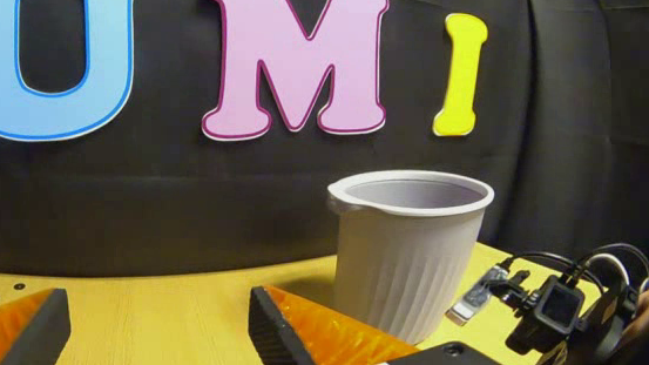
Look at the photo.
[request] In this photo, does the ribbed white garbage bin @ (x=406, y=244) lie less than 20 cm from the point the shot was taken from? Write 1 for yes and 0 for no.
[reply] 0
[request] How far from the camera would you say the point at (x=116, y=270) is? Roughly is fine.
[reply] 58 cm
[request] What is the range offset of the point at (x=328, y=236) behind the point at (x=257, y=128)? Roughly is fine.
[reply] 16 cm
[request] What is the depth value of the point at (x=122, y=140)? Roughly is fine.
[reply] 49 cm
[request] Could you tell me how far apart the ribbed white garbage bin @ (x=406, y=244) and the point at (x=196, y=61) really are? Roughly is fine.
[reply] 41 cm
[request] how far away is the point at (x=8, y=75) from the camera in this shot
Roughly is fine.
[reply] 37 cm
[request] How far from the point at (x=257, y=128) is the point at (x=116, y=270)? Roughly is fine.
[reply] 38 cm
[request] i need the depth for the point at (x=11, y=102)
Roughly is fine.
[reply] 38 cm
